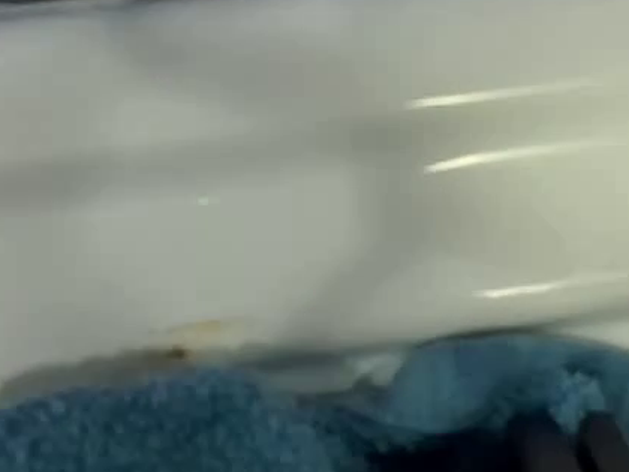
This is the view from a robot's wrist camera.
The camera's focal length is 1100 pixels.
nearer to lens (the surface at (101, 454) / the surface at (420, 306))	the surface at (101, 454)
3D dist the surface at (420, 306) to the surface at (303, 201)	0.9 in
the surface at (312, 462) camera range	5.6 in
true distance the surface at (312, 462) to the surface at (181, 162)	1.9 in
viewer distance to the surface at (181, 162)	6.3 in
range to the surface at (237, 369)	5.9 in
